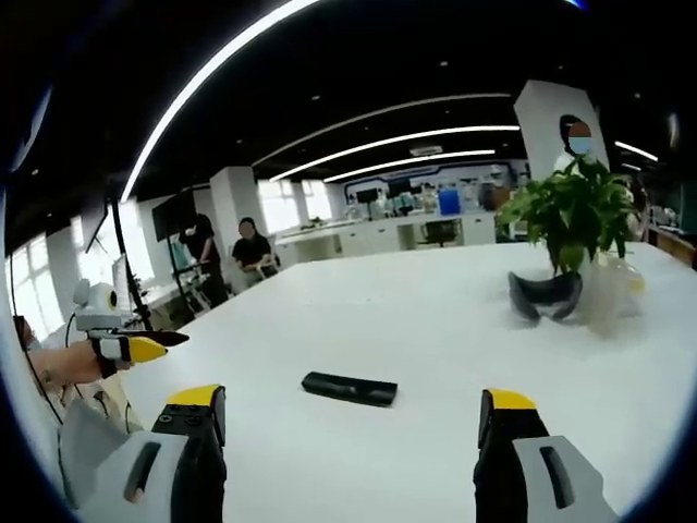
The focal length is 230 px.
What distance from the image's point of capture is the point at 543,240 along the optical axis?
1.180ft

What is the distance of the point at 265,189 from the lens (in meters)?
4.041

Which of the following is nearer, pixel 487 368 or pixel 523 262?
pixel 487 368

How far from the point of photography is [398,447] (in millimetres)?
205

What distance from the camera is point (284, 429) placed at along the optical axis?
0.256 meters

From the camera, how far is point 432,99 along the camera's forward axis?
7.580 ft

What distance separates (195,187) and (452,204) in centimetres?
423.9

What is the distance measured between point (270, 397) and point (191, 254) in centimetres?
211.2

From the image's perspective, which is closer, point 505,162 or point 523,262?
point 523,262

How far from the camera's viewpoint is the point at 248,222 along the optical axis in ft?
6.787

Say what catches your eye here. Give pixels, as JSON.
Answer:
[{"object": "plant", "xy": [572, 214]}]

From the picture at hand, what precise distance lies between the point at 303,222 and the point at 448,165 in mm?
3403

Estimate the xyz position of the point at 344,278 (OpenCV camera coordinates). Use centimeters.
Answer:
(-2.1, 0.3, 88.5)

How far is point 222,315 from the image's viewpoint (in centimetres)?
75.2

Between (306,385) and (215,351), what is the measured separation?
0.327 metres

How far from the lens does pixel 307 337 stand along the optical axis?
50.0 centimetres

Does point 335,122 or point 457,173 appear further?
point 457,173

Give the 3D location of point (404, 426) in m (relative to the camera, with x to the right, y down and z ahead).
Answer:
(0.066, 0.182, 0.233)
